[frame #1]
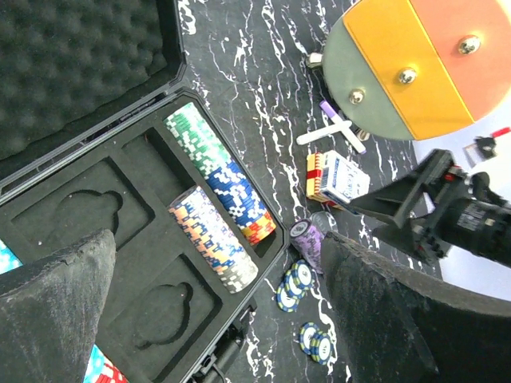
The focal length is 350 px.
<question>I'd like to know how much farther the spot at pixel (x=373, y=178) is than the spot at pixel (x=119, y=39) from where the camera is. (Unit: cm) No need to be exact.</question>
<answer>35 centimeters</answer>
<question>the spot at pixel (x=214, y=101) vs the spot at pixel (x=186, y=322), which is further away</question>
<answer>The spot at pixel (x=214, y=101)</answer>
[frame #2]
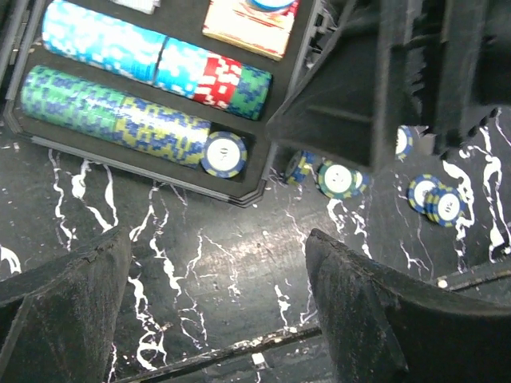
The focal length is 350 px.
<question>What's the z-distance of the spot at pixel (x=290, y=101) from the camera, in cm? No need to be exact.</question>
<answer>19 centimeters</answer>
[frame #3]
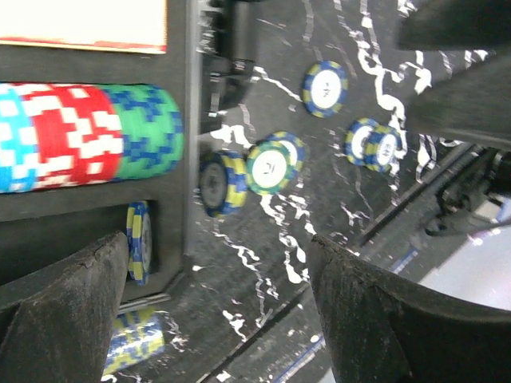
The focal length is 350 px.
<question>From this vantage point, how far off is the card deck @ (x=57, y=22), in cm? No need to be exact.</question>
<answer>11 centimeters</answer>
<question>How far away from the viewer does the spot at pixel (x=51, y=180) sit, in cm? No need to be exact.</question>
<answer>12 centimeters</answer>
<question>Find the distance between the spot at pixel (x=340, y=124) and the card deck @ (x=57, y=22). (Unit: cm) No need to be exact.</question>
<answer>22 centimeters</answer>
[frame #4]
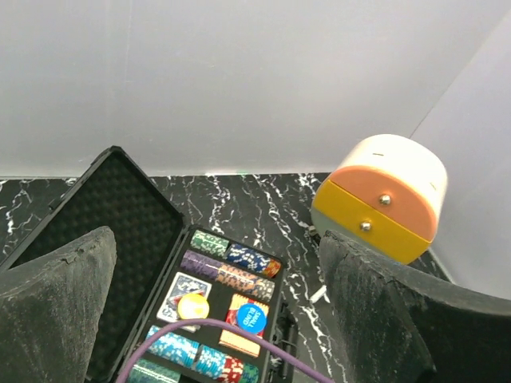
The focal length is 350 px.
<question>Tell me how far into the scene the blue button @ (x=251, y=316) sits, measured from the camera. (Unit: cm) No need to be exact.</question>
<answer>58 centimeters</answer>
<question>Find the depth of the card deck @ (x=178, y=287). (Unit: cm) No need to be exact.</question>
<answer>58 centimeters</answer>
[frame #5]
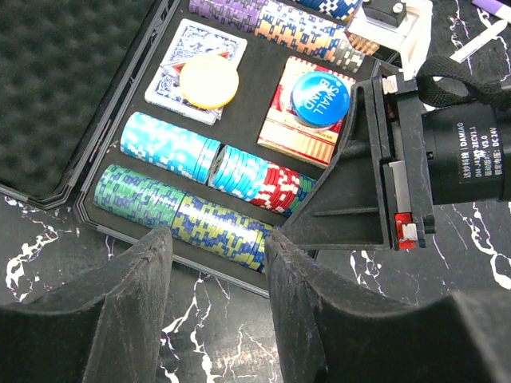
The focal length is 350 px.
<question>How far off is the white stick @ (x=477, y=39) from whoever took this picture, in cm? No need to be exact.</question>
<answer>43 centimeters</answer>
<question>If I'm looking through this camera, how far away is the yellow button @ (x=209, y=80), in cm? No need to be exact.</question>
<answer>29 centimeters</answer>
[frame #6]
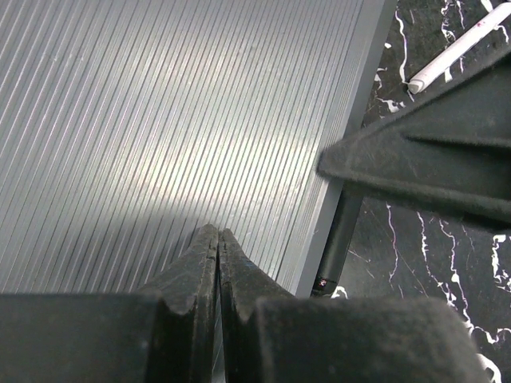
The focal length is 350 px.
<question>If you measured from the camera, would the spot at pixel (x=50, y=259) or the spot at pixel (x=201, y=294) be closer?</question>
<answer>The spot at pixel (x=201, y=294)</answer>
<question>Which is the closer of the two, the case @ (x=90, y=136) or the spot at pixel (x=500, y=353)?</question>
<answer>The case @ (x=90, y=136)</answer>
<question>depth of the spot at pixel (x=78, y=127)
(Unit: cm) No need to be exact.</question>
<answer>14 centimeters</answer>
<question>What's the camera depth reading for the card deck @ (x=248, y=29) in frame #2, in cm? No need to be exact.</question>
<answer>27 centimeters</answer>
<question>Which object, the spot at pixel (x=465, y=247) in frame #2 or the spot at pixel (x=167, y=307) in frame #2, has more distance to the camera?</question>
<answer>The spot at pixel (x=465, y=247) in frame #2</answer>
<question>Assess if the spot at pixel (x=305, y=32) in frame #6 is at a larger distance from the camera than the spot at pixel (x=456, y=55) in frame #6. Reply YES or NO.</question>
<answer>NO</answer>
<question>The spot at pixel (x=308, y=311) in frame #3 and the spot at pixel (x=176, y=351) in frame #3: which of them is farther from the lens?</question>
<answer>The spot at pixel (x=308, y=311) in frame #3</answer>
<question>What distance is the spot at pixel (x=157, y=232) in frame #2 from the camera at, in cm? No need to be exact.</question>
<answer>31 centimeters</answer>
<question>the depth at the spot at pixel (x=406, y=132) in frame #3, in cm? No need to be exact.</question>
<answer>33 centimeters</answer>
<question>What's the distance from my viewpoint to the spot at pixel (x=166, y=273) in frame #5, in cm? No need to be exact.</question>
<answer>14 centimeters</answer>
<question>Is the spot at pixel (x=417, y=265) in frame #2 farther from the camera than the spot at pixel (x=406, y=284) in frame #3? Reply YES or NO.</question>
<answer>YES</answer>
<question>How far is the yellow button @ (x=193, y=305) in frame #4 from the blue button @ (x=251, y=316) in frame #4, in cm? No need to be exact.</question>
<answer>10 centimeters</answer>
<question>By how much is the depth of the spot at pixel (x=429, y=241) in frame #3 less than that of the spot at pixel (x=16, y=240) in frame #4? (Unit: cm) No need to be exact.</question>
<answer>18 centimeters</answer>
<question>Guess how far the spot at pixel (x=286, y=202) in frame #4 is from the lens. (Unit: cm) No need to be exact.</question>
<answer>89 centimeters</answer>
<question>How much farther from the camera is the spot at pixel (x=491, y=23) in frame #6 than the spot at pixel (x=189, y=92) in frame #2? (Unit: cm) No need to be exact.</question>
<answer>6 centimeters</answer>
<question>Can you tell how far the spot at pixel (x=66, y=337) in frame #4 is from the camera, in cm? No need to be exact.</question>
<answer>10 centimeters</answer>
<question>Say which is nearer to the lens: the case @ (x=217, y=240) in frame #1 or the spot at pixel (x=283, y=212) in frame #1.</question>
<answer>The case @ (x=217, y=240) in frame #1</answer>
